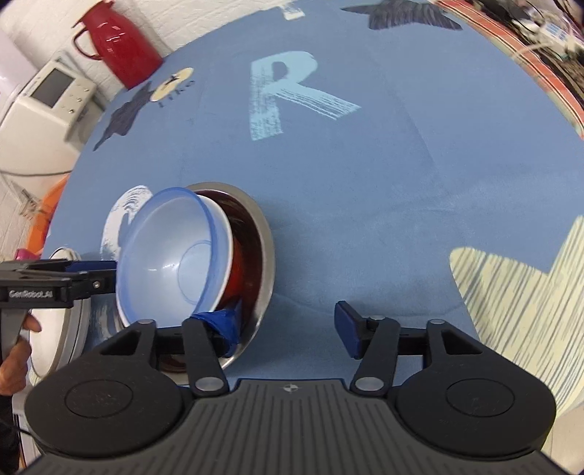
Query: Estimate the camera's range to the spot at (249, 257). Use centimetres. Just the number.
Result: 15.5
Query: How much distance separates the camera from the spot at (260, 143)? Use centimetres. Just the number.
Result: 26.8
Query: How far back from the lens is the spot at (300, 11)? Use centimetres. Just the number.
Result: 44.4
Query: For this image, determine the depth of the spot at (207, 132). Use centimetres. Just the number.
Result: 31.4
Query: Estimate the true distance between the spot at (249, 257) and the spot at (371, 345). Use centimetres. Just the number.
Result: 9.6
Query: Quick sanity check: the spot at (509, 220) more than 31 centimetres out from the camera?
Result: no
